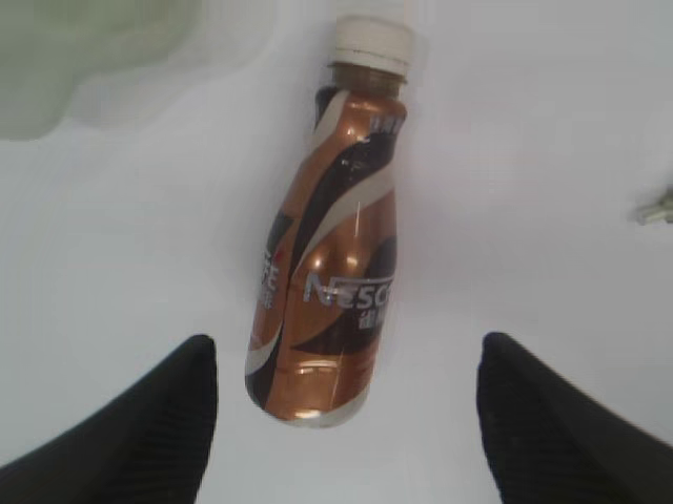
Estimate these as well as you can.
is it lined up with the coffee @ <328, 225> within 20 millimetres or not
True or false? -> true
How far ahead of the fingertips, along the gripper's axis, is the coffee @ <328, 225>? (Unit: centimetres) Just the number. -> 8.6
